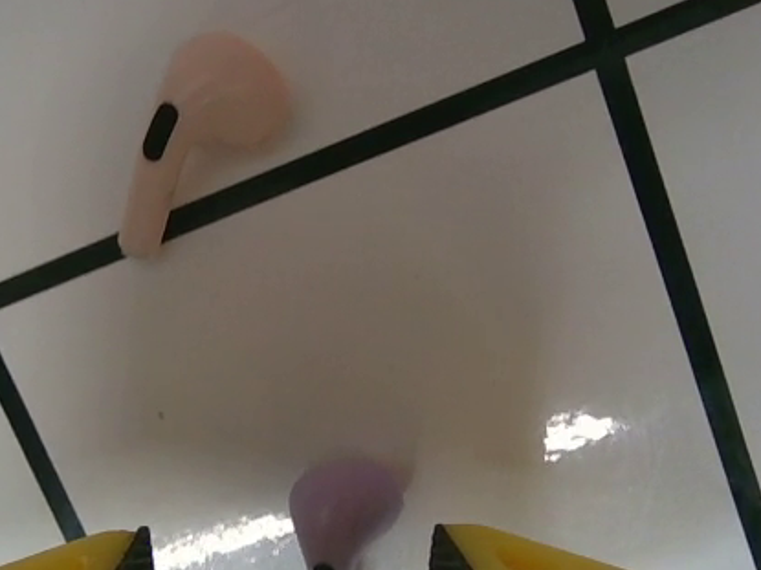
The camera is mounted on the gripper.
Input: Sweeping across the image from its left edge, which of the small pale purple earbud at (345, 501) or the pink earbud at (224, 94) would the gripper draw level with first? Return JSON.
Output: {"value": "the pink earbud"}
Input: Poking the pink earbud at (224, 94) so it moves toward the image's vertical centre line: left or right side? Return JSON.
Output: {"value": "left"}
